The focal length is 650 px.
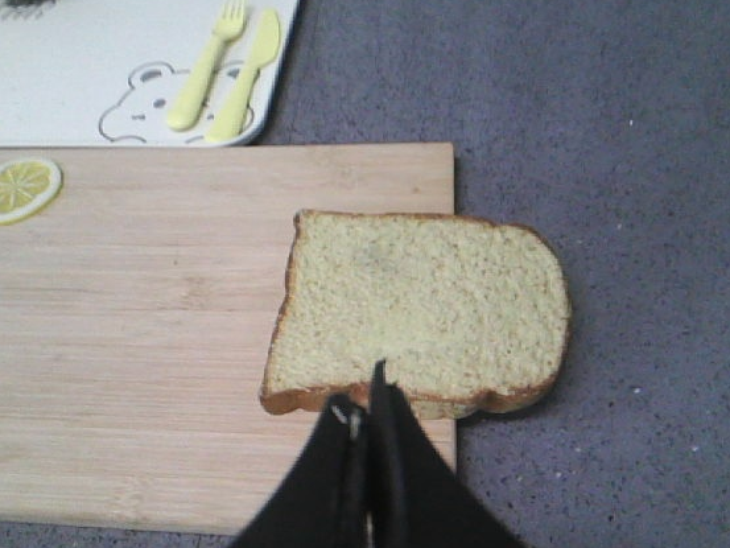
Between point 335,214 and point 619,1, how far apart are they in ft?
1.042

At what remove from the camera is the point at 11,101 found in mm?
497

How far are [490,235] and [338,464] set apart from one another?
0.263m

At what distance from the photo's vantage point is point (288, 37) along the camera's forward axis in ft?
1.657

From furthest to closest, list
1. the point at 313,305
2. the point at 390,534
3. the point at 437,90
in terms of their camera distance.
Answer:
the point at 437,90 > the point at 313,305 > the point at 390,534

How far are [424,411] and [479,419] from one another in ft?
0.120

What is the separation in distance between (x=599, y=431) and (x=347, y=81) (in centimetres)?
30.3

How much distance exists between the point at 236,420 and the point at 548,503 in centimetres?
14.5

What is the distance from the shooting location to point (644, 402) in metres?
0.312

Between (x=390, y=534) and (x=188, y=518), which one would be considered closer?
(x=390, y=534)

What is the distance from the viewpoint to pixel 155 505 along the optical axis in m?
0.288

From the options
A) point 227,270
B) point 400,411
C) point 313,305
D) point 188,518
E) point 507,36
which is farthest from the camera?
point 507,36

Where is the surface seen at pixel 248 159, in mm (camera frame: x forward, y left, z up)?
(415, 75, 74)

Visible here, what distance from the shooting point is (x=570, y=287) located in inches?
13.94

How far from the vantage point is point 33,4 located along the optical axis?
1.909 feet

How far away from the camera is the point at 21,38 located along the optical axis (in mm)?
550

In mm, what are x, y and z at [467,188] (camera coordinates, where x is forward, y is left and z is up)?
(404, -64, 53)

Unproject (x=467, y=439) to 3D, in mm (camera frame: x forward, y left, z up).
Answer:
(309, -48, -78)

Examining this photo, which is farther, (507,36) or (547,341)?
(507,36)

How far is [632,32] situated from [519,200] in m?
0.192

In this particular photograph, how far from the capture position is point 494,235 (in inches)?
13.27

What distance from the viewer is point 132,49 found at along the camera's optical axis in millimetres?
524
